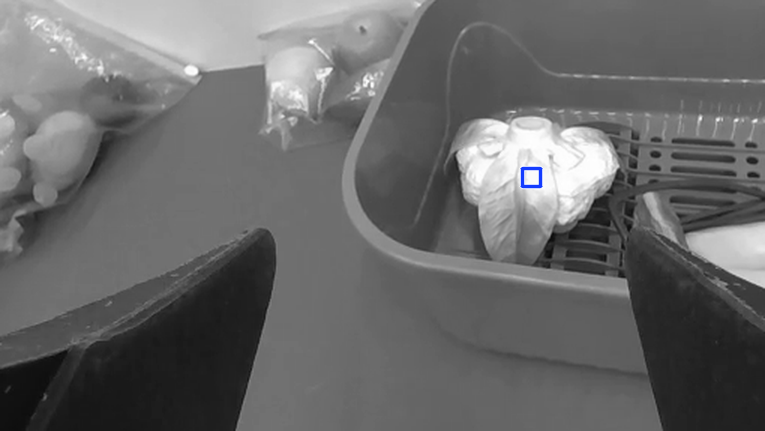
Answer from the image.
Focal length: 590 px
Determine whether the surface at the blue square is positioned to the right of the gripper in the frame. yep
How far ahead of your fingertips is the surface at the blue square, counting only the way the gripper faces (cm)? 17.1
